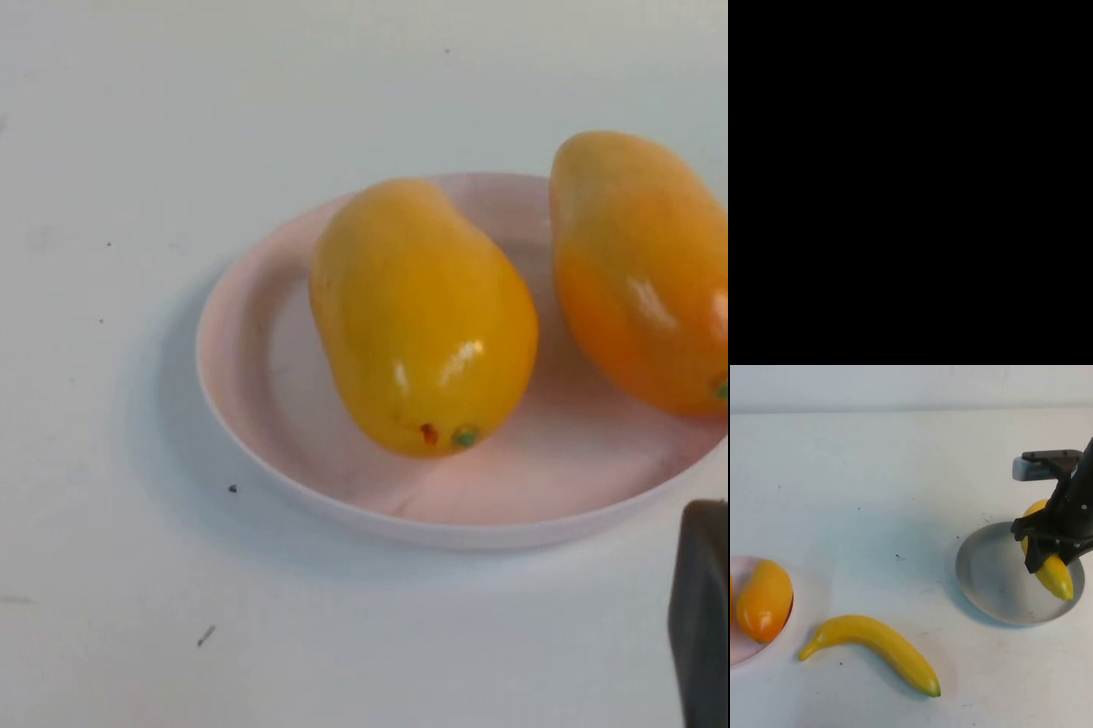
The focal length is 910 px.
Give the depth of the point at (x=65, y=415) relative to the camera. 313 mm
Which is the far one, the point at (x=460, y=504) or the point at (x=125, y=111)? The point at (x=125, y=111)
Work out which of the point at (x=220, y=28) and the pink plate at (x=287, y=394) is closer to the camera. The pink plate at (x=287, y=394)
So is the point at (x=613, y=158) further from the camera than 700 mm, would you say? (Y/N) N
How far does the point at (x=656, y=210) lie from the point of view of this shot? 262 mm
